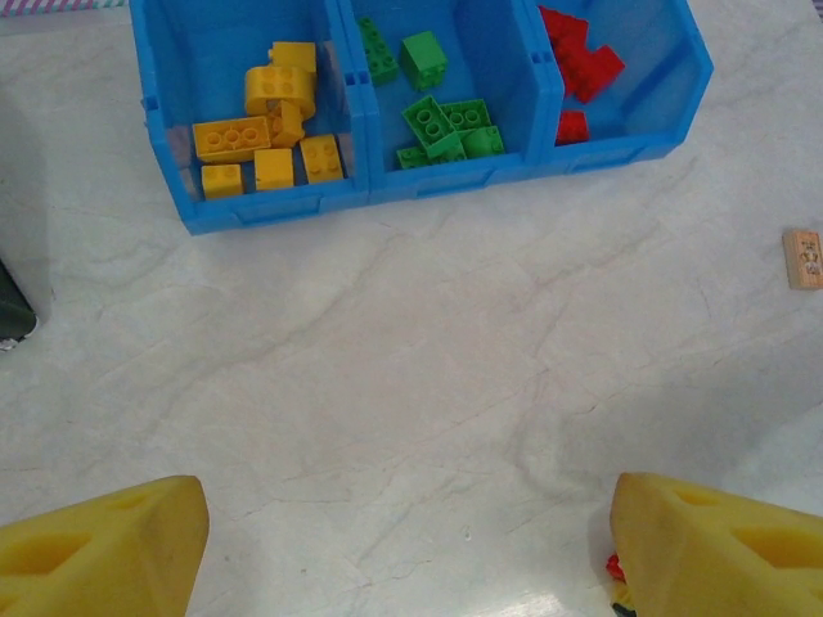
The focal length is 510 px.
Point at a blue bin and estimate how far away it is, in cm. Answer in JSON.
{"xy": [198, 48], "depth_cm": 48.5}
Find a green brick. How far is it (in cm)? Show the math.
Location: (425, 61)
Edges: (411, 37), (435, 85)
Apparent size = sqrt((435 - 411)**2 + (85 - 37)**2) = 54 px
True size ~ 4.9 cm
Depth = focal length * true size / apparent size = 510 * 4.9 / 54 = 46.3 cm
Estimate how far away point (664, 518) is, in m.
0.076
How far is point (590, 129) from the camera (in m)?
0.528
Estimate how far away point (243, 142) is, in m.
0.452
